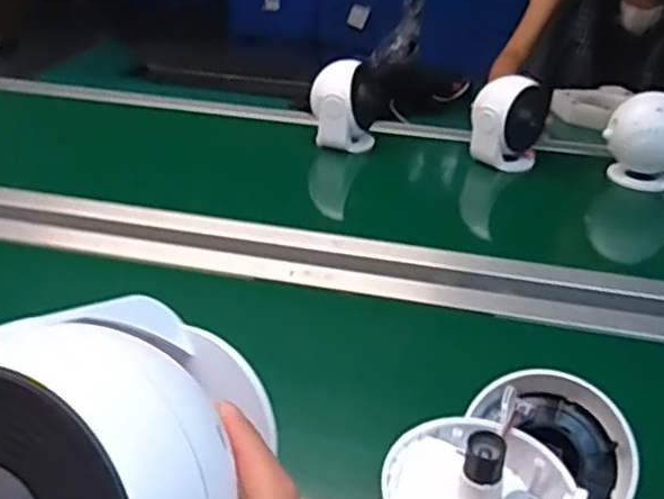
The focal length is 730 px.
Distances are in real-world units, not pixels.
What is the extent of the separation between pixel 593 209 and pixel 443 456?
77.7 cm

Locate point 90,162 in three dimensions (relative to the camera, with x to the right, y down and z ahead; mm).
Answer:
(-471, -170, 1398)

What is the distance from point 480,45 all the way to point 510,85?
140.9cm

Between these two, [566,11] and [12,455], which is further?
[566,11]

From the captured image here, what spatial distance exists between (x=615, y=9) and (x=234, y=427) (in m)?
1.471

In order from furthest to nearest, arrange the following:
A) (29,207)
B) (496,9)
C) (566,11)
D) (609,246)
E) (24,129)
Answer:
(496,9)
(566,11)
(24,129)
(609,246)
(29,207)

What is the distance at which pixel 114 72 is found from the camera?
1.498 metres

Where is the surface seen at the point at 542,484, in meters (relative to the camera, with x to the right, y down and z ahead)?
(0.137, 0.153, 0.485)

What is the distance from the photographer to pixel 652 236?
1121 mm

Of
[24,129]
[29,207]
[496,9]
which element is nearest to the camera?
[29,207]

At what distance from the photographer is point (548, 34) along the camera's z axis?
151.8 cm

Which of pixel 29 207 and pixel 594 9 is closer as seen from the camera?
pixel 29 207

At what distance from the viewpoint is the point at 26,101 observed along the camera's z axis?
1.341m

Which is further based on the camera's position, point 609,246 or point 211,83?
point 211,83

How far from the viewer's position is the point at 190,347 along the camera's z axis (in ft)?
0.974

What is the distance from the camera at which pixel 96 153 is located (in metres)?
1.395

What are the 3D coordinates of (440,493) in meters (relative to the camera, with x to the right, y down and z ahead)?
(0.069, 0.154, 0.467)

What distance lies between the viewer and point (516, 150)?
110.0cm

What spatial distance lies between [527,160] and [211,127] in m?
0.650

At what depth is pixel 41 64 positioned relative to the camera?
152.4cm

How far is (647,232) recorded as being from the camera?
1123mm

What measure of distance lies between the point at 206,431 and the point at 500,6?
7.697ft
